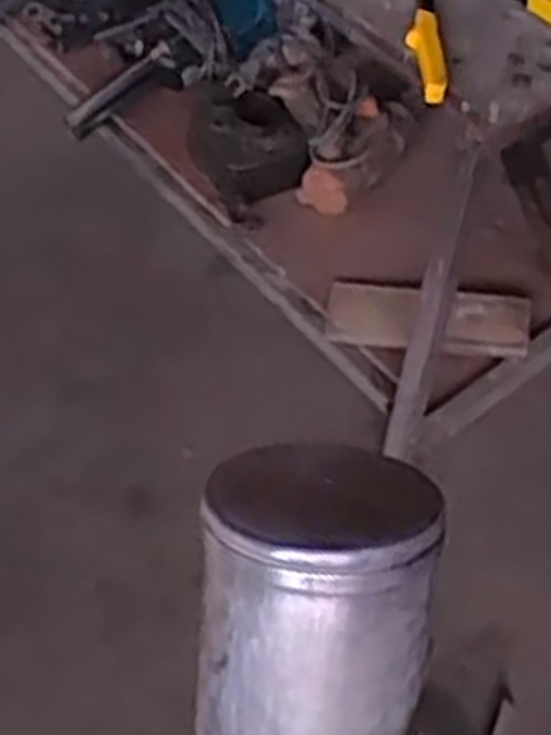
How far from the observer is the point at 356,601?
0.40 m

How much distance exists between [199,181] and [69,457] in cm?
37.9

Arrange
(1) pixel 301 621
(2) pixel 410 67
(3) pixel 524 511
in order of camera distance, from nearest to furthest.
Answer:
(1) pixel 301 621, (2) pixel 410 67, (3) pixel 524 511

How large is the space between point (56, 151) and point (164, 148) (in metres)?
0.15

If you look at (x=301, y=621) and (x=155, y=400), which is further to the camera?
(x=155, y=400)

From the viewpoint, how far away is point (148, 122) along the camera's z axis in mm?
1664

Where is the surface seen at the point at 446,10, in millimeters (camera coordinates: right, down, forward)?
(152, -318, 1103)

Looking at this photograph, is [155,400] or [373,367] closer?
[373,367]

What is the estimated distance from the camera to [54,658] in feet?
4.43

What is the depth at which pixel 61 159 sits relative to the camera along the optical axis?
1.67 meters

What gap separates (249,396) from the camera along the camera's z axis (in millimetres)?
1604

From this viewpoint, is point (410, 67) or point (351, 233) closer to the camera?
point (410, 67)

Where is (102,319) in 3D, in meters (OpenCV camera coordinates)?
(-0.215, -0.062, 1.621)

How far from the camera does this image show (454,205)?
1.47m

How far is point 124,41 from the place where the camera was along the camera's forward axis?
1.72m

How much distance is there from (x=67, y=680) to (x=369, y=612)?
1.01 metres

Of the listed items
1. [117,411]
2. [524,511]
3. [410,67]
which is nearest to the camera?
[410,67]

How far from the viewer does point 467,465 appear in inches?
55.97

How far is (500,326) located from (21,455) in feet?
1.95

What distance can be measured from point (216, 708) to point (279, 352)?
119.8 centimetres

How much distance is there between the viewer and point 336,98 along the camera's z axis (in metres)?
1.54

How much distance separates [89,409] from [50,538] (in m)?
0.26

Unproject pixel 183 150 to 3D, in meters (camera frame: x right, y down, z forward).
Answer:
(-0.118, -0.276, 1.613)
